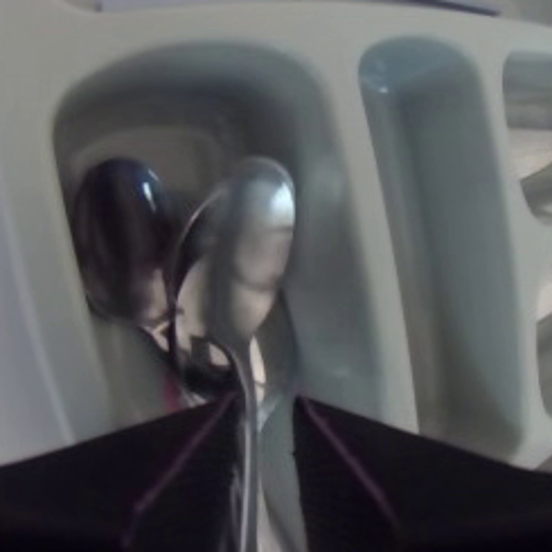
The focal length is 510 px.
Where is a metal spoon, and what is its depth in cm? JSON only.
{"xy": [120, 201], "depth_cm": 9.9}
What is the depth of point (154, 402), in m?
0.11
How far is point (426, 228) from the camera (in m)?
0.15
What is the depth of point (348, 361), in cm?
11.9
